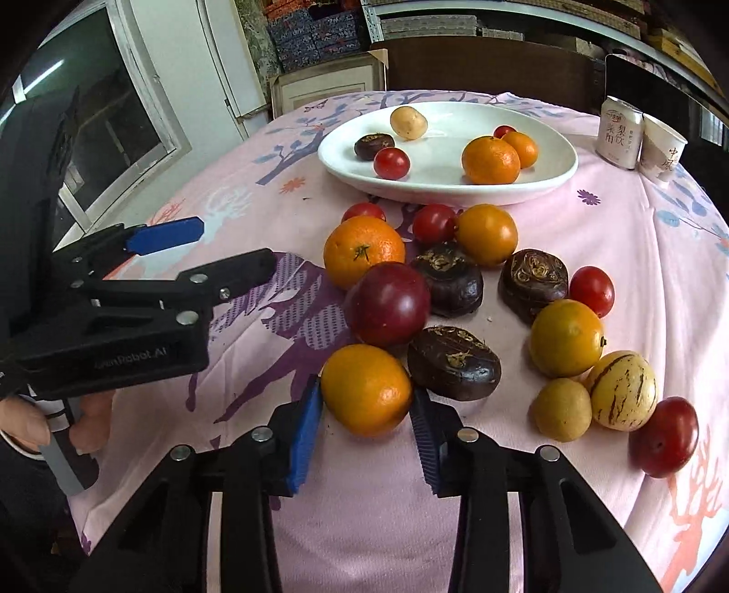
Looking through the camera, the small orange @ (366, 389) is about 4.0in away.
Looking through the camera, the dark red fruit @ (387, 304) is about 4.3in away.
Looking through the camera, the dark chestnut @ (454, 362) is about 3.9in away.
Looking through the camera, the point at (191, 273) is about 3.8in away.
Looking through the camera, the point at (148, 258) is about 10.4in away.
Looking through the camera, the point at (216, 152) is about 42.0in away.
